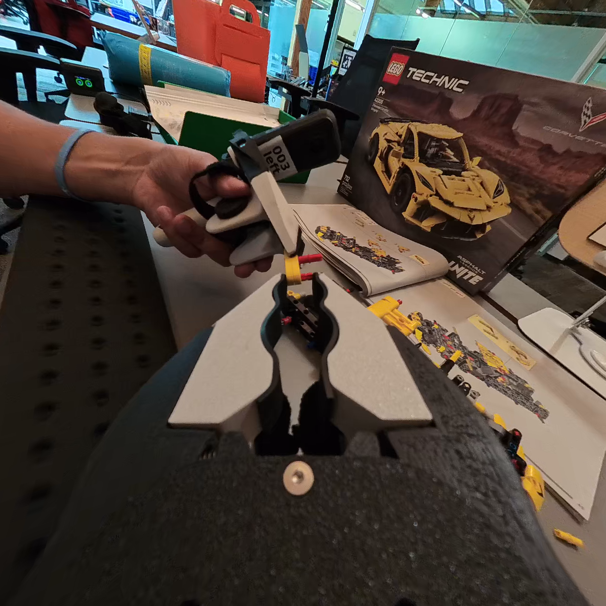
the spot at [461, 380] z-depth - 235 mm.
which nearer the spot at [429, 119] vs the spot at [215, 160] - The spot at [215, 160].
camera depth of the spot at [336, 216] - 509 mm.
